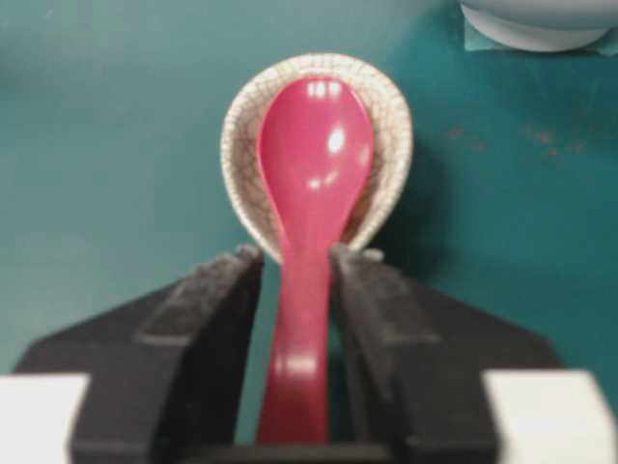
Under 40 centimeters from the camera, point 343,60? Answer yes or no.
yes
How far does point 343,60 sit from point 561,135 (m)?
0.086 meters
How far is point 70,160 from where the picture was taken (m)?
0.246 meters
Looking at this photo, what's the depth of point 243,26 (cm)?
28.4 centimeters
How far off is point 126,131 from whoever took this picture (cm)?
25.3 centimeters
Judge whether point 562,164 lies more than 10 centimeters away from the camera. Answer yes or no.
yes
